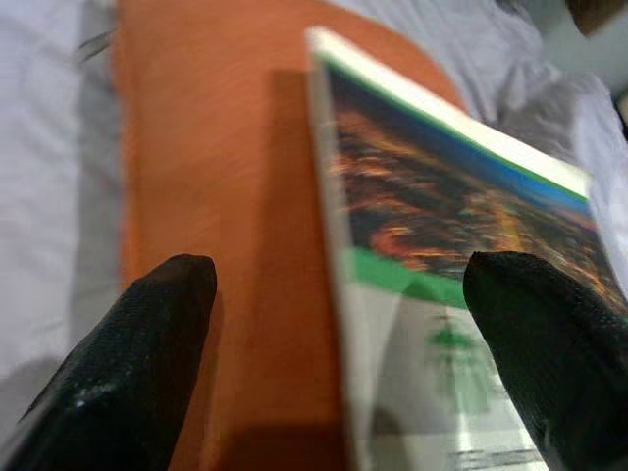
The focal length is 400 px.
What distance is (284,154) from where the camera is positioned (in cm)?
15.0

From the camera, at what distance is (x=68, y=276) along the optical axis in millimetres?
162

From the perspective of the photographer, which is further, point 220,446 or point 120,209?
point 120,209

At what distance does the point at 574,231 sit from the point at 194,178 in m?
0.195

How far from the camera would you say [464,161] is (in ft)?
0.608

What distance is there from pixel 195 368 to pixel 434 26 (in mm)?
578

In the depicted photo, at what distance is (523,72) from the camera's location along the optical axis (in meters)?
0.629

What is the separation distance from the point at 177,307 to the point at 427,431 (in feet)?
0.227

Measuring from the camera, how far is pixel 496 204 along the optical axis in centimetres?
17.9

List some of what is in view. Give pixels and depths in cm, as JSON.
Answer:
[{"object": "cover", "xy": [442, 226], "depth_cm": 14.6}]

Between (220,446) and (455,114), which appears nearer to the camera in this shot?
(220,446)

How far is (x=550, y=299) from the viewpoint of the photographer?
0.072 m

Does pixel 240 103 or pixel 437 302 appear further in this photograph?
pixel 240 103

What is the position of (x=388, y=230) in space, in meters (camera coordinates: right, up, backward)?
(0.023, 0.002, -0.129)

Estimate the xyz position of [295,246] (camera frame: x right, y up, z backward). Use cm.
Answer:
(-0.7, -0.4, -12.9)

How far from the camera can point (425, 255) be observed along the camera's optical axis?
0.131 metres

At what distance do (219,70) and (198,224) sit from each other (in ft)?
0.247

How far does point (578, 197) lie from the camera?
23.7 centimetres
